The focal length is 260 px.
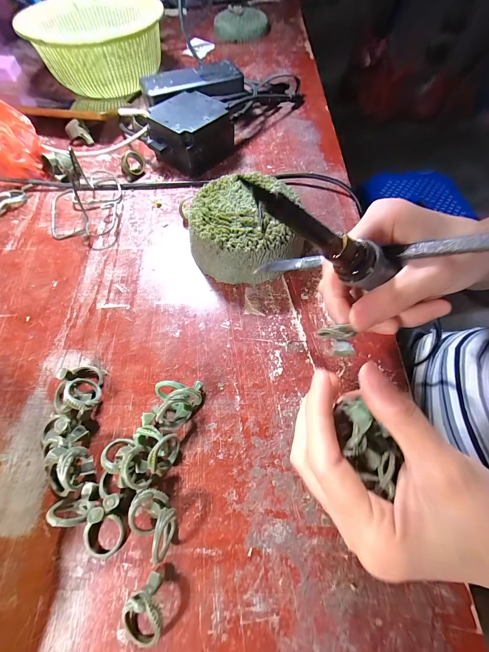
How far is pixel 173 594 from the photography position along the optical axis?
5.76 inches

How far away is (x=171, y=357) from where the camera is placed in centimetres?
21.4

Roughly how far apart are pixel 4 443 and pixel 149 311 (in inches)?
5.38

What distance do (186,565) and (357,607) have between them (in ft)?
0.316

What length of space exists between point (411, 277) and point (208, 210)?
168mm

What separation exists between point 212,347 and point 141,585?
15.0cm

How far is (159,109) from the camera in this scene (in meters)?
0.307

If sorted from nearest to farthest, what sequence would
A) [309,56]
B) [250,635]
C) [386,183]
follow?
[250,635] < [309,56] < [386,183]

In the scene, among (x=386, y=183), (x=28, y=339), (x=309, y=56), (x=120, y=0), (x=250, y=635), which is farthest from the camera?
(x=386, y=183)

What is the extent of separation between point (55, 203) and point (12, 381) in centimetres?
21.1

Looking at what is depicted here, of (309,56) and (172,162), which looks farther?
(309,56)

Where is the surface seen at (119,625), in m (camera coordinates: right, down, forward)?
(-0.067, 0.160, 0.140)

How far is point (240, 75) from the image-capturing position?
34.4cm

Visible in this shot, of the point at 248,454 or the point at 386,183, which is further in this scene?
the point at 386,183

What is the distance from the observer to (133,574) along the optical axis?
151mm

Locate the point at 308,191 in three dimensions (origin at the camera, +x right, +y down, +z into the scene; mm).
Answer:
(74, -156, 305)

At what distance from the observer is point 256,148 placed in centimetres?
35.0

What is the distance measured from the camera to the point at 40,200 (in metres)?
0.305

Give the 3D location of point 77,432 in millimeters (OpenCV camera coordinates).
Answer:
(-114, 73, 179)

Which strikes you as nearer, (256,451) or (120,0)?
(256,451)

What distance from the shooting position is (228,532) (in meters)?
0.159

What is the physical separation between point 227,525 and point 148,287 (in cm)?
19.7

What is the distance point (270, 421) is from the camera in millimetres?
189
